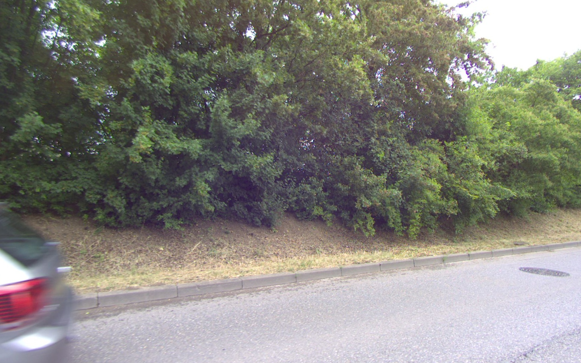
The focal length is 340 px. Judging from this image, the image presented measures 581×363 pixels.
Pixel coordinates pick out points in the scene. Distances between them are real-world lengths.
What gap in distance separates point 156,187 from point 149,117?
1.30 m

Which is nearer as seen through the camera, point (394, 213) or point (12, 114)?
point (12, 114)

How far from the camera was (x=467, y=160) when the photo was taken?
10.4 m

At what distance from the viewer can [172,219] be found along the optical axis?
22.2ft

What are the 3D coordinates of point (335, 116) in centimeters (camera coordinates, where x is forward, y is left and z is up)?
(898, -116, 161)

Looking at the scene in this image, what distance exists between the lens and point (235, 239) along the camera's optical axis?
7.40 meters

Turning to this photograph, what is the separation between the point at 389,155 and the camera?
32.3 ft

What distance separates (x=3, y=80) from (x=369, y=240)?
820 centimetres

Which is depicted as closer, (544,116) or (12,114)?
(12,114)

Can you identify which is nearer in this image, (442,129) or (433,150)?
(433,150)

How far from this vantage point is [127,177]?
626 cm

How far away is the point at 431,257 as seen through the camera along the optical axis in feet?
25.7

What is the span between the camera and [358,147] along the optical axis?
997 centimetres

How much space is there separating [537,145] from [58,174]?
575 inches

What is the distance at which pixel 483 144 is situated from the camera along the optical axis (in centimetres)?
1171

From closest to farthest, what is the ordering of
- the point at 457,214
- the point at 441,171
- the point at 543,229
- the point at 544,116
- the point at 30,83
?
the point at 30,83 → the point at 441,171 → the point at 457,214 → the point at 544,116 → the point at 543,229

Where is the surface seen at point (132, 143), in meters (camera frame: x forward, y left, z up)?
(5.73, 2.70, 0.63)

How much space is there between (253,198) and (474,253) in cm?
569

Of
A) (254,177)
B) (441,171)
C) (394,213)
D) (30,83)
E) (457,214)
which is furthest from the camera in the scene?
(457,214)

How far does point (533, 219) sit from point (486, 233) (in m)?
4.77

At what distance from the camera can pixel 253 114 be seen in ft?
22.4

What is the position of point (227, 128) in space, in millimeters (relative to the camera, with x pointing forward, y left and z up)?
(6523, 1205, 972)

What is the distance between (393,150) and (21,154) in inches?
345
